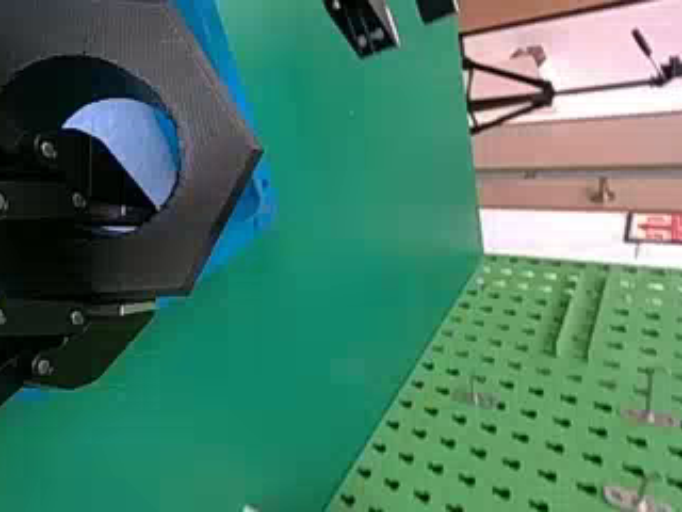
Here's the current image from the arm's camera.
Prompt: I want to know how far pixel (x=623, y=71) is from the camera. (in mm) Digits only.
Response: 2240

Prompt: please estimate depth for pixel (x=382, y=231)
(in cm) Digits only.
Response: 75.0

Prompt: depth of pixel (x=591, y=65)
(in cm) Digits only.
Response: 231.0

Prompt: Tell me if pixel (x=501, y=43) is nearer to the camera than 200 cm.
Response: no

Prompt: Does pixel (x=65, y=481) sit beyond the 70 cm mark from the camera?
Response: no

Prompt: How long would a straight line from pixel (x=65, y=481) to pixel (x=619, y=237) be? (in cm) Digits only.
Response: 141.2

